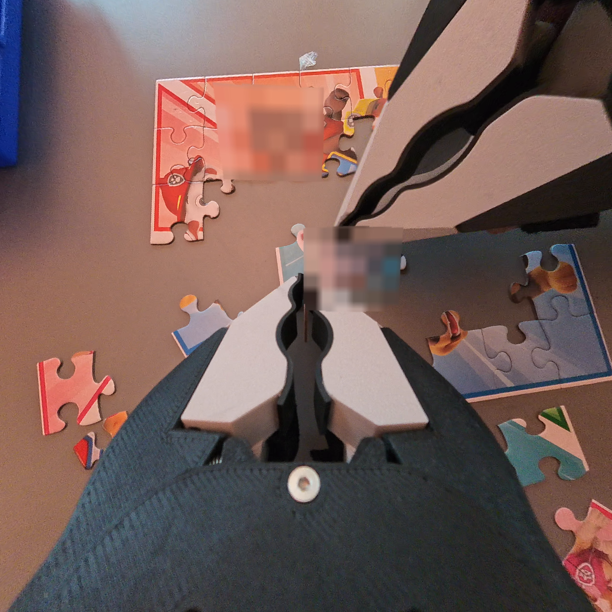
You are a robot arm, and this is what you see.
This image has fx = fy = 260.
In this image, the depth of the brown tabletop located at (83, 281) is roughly 15.7 centimetres.
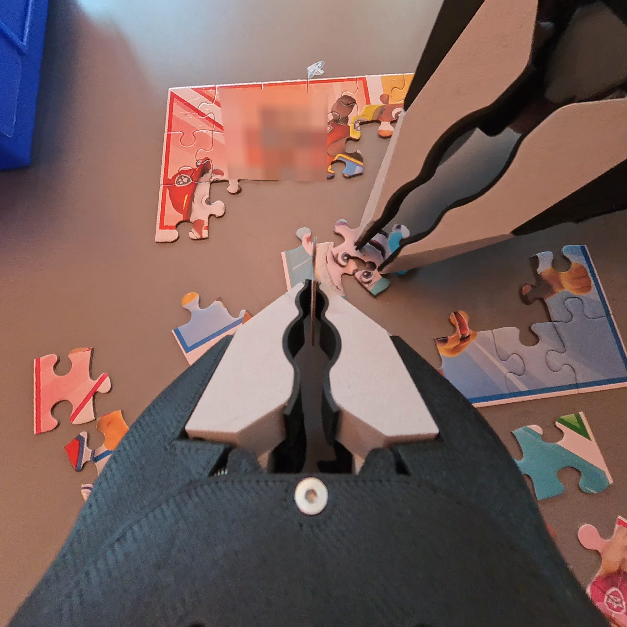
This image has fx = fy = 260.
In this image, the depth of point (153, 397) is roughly 14.5 centimetres.
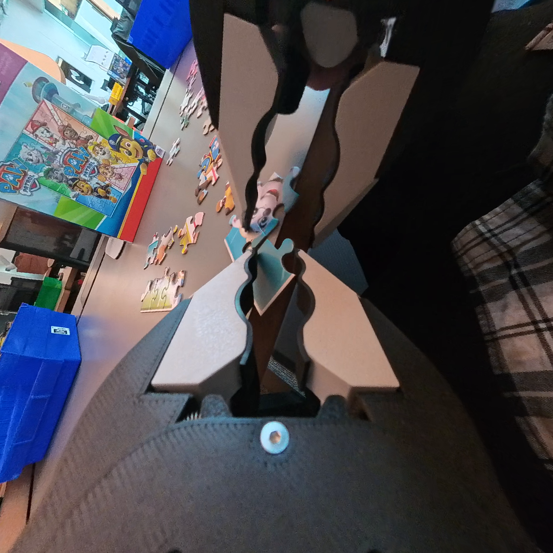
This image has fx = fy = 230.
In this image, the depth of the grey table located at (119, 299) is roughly 35.9 centimetres.
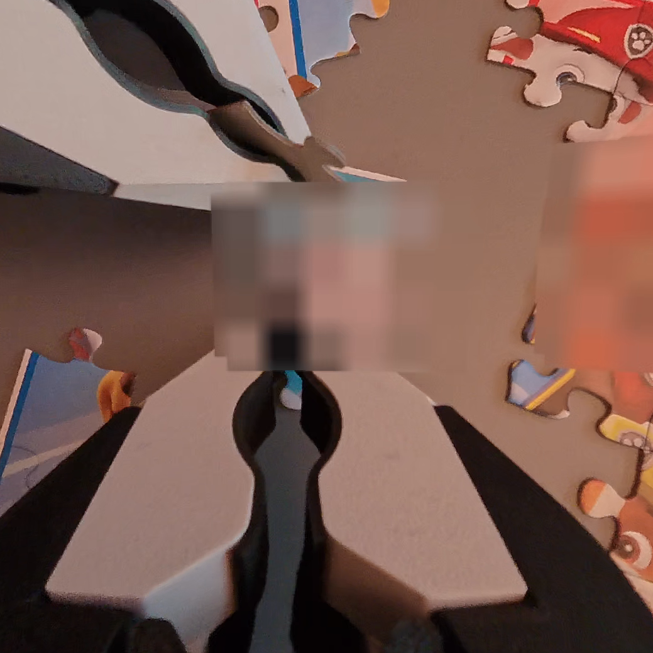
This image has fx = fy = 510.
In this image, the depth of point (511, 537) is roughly 7.1 centimetres.
